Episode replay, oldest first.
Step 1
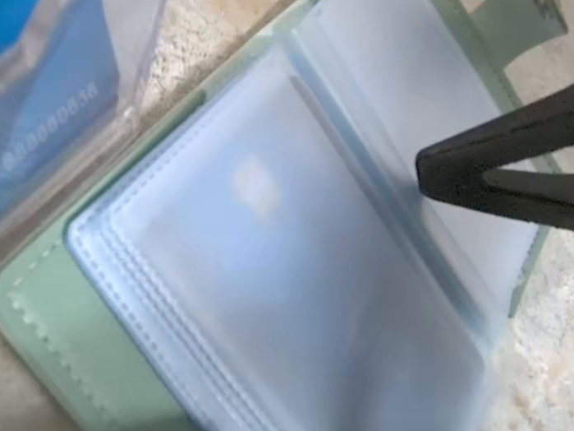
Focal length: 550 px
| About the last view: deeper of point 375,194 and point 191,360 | point 375,194 |
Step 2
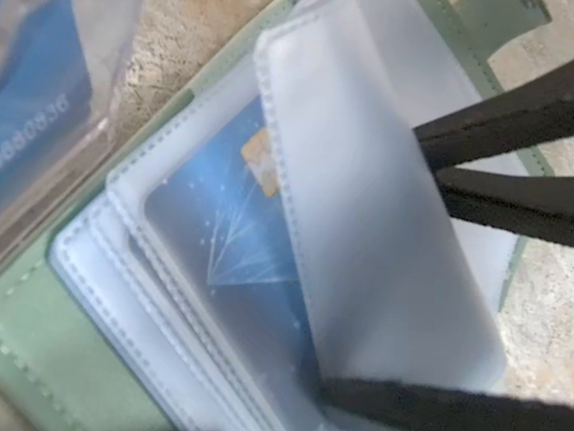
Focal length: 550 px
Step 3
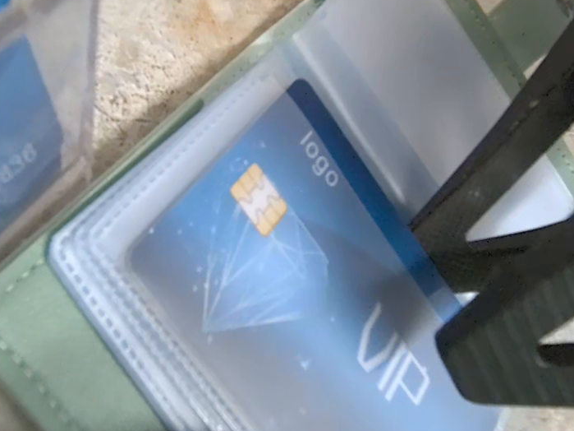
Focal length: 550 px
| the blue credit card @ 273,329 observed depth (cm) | 10.3 |
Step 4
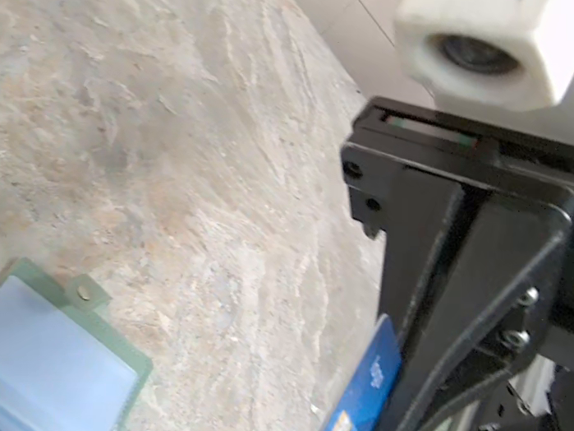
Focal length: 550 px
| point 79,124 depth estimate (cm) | 40.0 |
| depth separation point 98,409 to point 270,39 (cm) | 34.3 |
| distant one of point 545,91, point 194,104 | point 194,104 |
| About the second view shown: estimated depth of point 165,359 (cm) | 9.4 |
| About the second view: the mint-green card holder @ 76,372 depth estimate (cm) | 8.7 |
